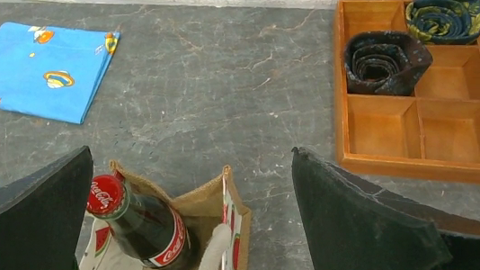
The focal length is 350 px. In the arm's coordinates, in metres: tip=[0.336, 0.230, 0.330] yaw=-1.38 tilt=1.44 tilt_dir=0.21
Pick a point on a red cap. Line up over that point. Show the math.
Red cap: at (105, 194)
Where the gripper would land: (220, 224)
Offset right in the image ~ -0.068 m
Offset up in the image ~ 0.012 m
Image right, in the arm's axes = (cos(yaw), sin(yaw)) = (cos(-1.38), sin(-1.38)) = (0.190, -0.982)
Image up, in the arm's axes = (-sin(yaw), cos(yaw)) = (0.982, 0.190)
Move = offset right * image right + offset up * image up = -0.068 * (0.190, -0.982) + 0.012 * (0.982, 0.190) = (-0.001, 0.069) m
Goal = tip + move = (0.336, 0.230) + (-0.001, 0.069) = (0.335, 0.299) m
Distance to move = sqrt((-0.001)**2 + 0.069**2) = 0.069 m
Already lined up (within 0.02 m)? 0.069 >= 0.02, so no
